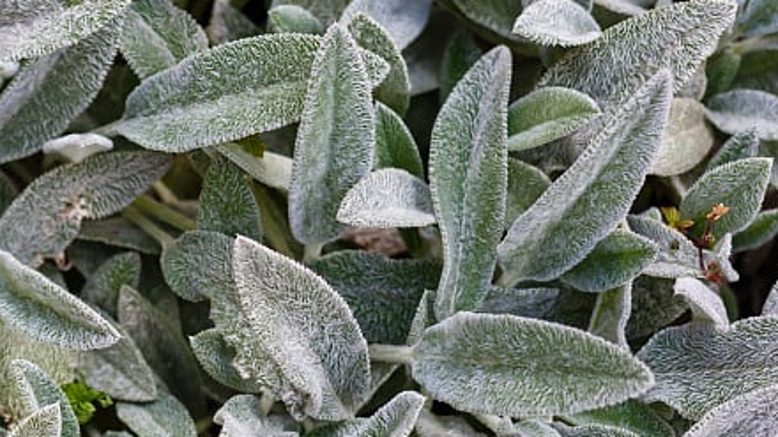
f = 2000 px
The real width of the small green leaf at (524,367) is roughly 2.8 cm.
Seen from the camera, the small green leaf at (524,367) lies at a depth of 57.9 cm.
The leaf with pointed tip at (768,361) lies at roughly 60.3 cm from the camera.
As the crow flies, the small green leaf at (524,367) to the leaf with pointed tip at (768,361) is 8.0 cm.
